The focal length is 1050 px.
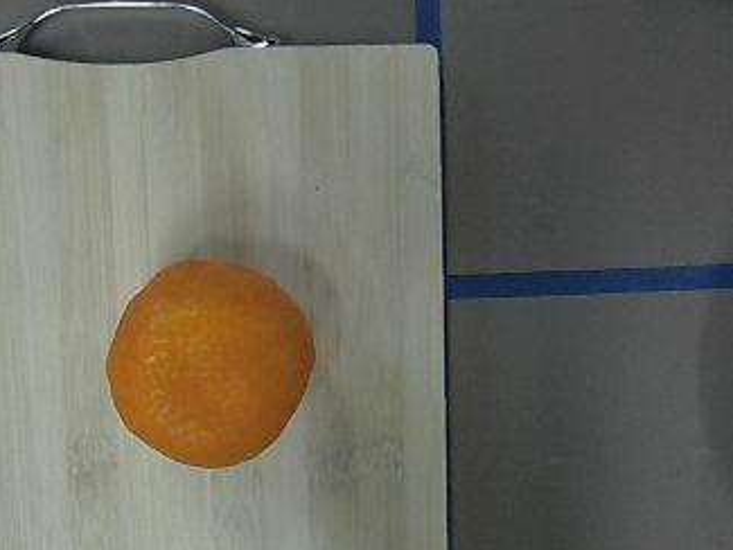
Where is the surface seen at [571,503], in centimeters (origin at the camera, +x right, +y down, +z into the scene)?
(8.5, 9.5, 43.5)

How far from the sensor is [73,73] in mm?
398

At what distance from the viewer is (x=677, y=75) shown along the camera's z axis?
41.8 centimetres

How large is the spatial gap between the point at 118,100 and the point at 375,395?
0.500 ft

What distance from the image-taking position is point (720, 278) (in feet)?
1.406

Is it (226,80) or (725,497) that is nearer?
(226,80)

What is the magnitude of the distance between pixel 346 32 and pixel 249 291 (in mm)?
117

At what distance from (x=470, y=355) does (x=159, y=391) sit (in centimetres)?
13.9

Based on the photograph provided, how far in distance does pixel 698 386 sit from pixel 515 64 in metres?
0.151

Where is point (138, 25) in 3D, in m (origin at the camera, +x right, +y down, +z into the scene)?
(-0.088, -0.096, 0.404)

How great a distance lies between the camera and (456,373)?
0.426 m

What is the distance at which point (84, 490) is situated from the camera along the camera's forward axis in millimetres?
412

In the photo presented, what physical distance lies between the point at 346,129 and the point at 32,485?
18.9 centimetres

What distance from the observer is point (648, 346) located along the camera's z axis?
43.0 cm

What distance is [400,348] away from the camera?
0.416 m

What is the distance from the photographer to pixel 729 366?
43.3cm

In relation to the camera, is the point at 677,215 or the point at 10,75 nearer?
the point at 10,75

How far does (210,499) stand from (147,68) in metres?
0.171

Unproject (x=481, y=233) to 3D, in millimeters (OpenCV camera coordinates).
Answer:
(46, -16, 421)

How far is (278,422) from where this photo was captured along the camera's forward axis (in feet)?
1.160
